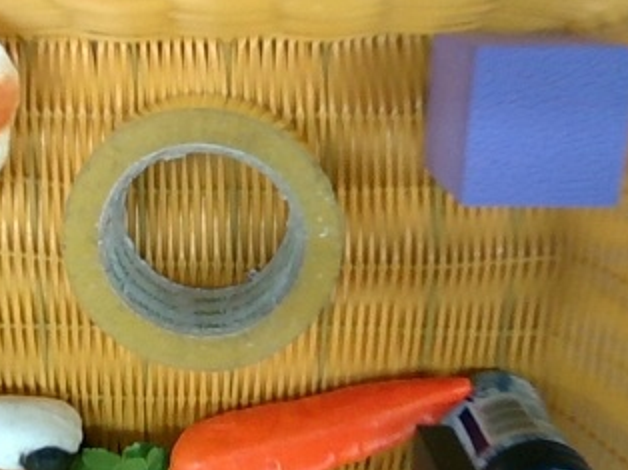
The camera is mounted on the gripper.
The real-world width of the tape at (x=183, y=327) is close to 11.1 cm.
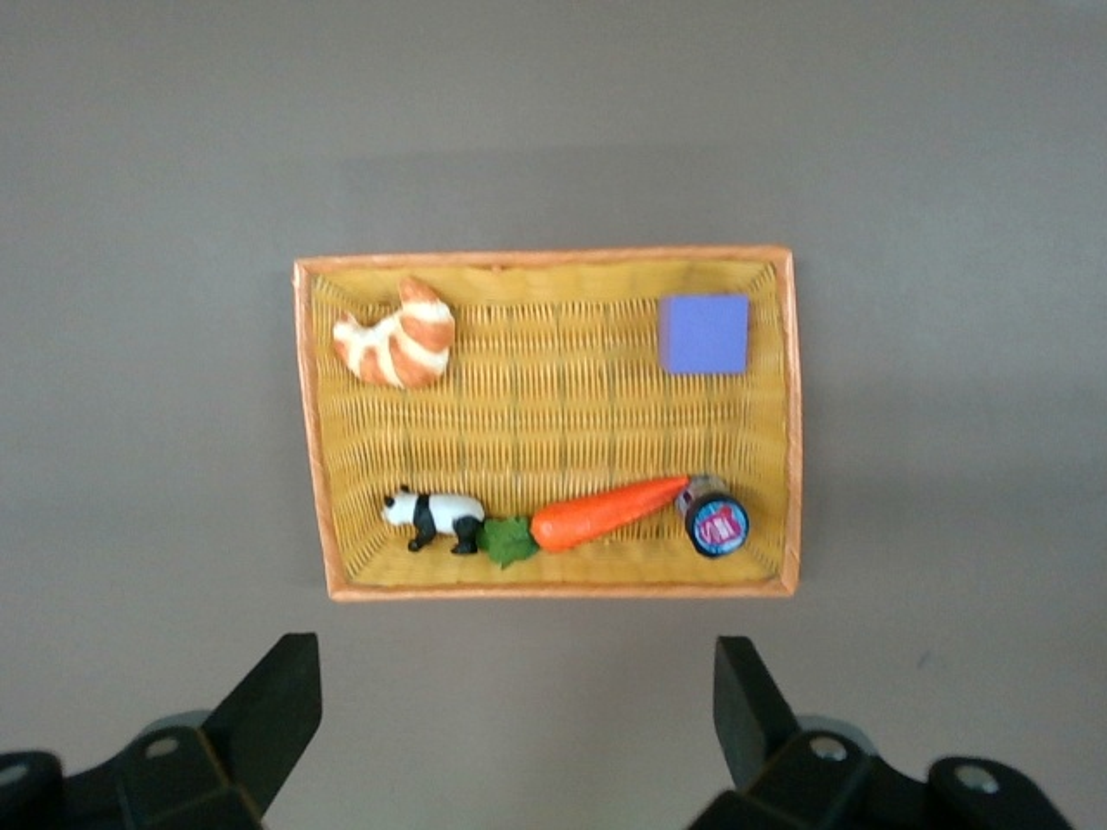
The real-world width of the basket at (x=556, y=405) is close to 27.8 cm.
